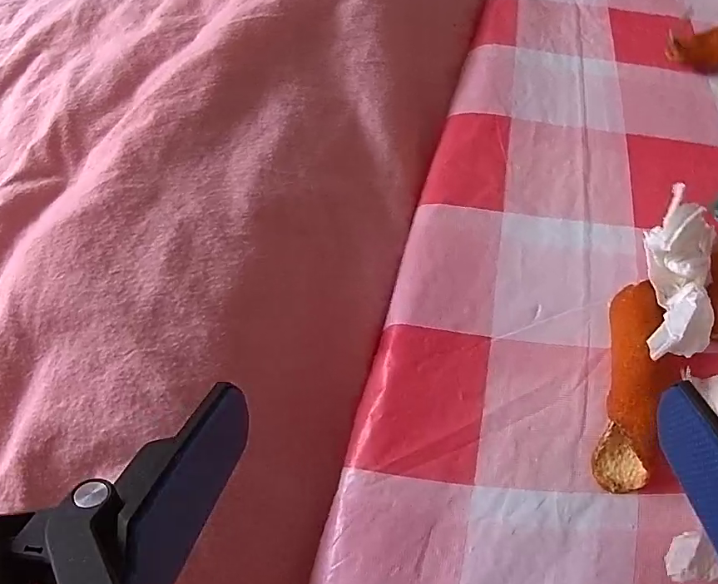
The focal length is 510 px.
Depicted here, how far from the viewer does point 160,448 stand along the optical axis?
0.298ft

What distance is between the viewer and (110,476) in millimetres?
149

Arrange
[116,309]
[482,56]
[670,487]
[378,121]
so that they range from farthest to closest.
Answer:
[482,56]
[378,121]
[116,309]
[670,487]

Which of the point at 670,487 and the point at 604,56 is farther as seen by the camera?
the point at 604,56

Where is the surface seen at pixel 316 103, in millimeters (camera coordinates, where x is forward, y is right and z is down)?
(215, -20, -82)

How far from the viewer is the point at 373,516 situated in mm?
160

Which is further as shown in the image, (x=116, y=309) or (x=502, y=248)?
(x=502, y=248)

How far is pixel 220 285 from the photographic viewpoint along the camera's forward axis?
0.175m

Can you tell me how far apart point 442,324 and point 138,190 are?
5.00 inches

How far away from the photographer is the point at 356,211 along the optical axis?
205 millimetres

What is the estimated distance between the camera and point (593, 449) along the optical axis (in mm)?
154

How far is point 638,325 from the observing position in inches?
6.06

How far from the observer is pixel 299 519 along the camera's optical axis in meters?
0.163

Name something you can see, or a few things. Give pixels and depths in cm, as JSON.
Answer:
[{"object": "pink duvet", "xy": [120, 202], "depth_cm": 18.2}, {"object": "red-checked tablecloth", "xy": [536, 235], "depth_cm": 19.3}]

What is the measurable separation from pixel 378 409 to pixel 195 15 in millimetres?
222

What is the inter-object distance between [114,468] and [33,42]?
27.4 cm

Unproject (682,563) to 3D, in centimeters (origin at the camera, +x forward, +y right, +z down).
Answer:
(12.7, 10.1, 9.4)

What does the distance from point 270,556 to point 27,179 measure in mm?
197
